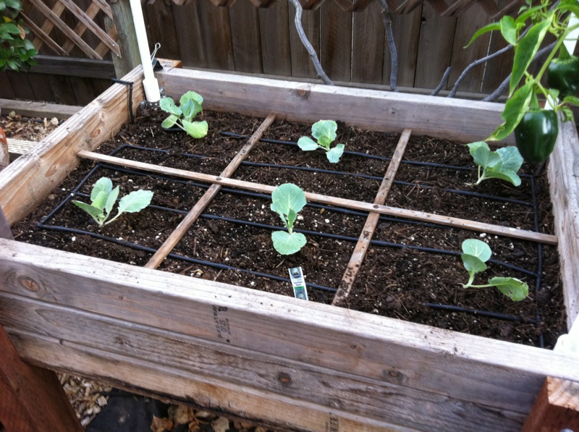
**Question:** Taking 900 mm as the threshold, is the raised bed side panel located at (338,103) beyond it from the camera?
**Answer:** yes

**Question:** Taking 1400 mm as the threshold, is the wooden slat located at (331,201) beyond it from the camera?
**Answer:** yes

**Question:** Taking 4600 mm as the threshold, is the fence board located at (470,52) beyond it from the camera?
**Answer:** no

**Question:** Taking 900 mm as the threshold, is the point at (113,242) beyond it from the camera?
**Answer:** yes

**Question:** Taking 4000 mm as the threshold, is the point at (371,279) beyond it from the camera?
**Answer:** no

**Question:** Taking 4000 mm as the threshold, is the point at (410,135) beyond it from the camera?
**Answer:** no

